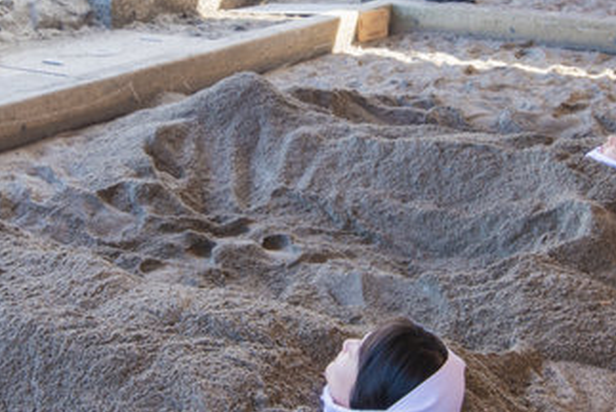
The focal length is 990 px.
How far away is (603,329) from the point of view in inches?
98.0

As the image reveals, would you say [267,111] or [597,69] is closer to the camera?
[267,111]

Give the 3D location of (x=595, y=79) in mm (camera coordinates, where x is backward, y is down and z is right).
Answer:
(-5083, -643, 1448)

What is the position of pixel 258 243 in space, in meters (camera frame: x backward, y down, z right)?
(-2.89, 0.11, -0.15)

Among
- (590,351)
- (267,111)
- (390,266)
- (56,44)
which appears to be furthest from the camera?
(56,44)

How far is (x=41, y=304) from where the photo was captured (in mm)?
2077

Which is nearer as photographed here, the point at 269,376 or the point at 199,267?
the point at 269,376

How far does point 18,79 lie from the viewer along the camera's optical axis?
4.32m

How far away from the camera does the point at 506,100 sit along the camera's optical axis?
4510mm

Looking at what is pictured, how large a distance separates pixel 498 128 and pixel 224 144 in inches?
43.4

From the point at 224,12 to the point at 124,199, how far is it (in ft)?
11.6

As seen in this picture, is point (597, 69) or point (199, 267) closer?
point (199, 267)

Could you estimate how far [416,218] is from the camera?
10.1 feet

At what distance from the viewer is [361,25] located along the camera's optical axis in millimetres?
6109

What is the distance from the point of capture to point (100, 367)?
189 centimetres

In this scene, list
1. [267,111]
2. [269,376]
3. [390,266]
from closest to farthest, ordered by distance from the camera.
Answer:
[269,376], [390,266], [267,111]

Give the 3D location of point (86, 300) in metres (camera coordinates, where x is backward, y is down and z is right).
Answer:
(-2.11, 0.20, -0.48)

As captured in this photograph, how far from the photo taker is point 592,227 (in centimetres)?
289

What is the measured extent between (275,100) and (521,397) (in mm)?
1924

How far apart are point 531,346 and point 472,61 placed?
332 centimetres

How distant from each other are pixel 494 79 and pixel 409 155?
1.88 metres

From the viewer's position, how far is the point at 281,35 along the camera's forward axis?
539 cm

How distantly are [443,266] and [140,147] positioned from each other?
3.92ft
